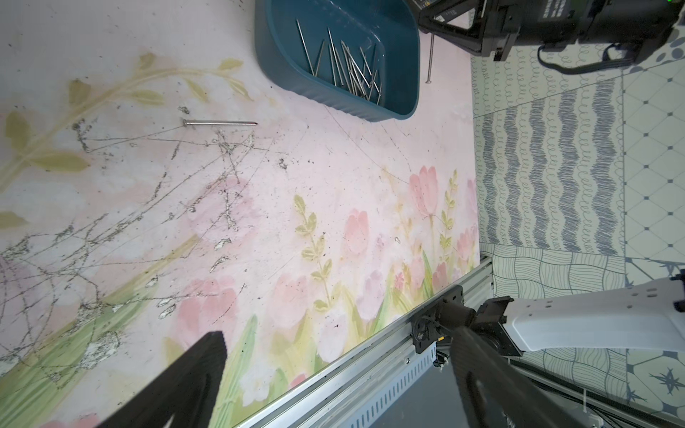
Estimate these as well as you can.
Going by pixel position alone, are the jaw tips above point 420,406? yes
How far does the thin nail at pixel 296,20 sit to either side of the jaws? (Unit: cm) left 5.3 cm
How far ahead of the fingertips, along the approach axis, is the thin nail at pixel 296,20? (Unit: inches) 12.3 in
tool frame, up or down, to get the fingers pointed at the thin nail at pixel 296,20 up
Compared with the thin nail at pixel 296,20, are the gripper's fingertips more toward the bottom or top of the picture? bottom
